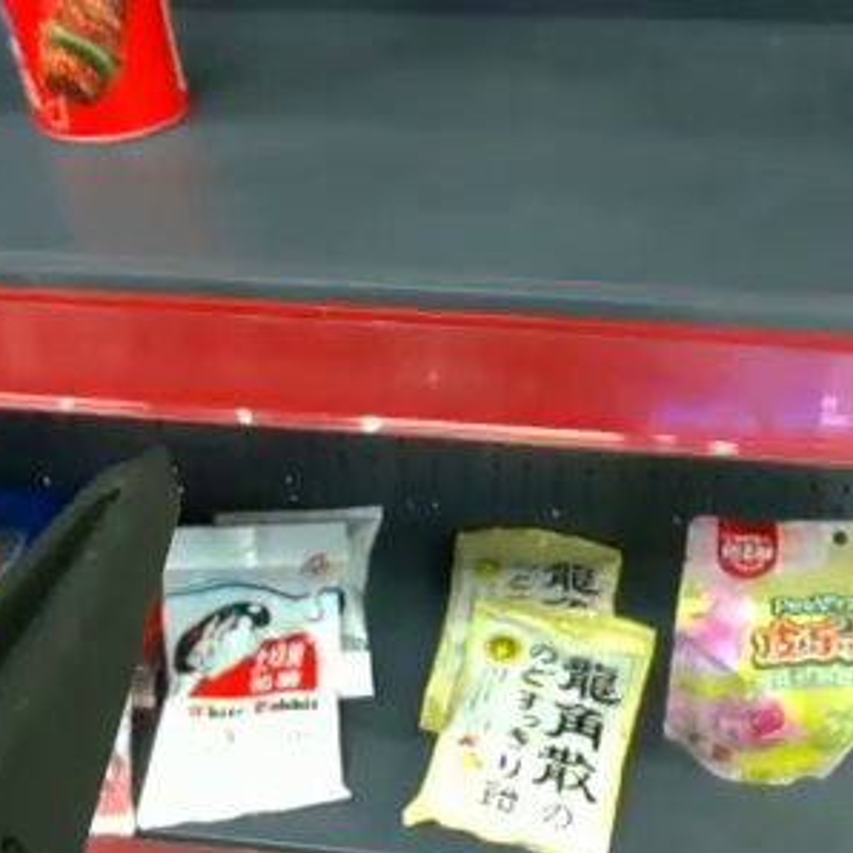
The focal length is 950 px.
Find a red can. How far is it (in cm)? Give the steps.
Location: (115, 81)
Opposite edges: (21, 70), (181, 70)
Size in pixels = 181 − 21 = 160 px
True size ≈ 6.2 cm
Depth = focal length × true size / size in pixels = 950 × 6.2 / 160 = 36.8 cm
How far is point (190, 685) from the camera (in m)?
0.655
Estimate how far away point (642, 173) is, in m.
0.371
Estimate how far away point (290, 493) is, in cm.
79.5
